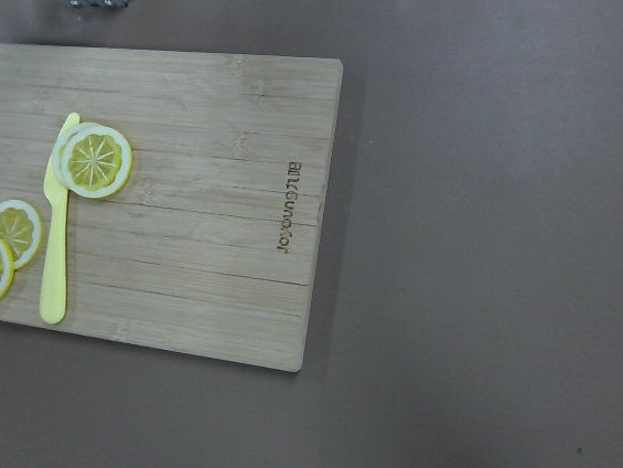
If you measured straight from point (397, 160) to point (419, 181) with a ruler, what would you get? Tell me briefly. Best guess: 0.023 meters.
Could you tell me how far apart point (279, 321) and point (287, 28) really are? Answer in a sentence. It's about 0.237 meters.
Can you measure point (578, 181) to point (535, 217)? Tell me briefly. Somewhere around 0.039 meters.
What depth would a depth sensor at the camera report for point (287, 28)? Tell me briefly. 0.417 meters from the camera.
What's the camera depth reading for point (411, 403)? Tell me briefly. About 0.368 meters.
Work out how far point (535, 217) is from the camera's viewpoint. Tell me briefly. Estimated at 0.366 meters.
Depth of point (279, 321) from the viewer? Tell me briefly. Maybe 0.377 meters.
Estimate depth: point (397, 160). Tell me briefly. About 0.389 meters.
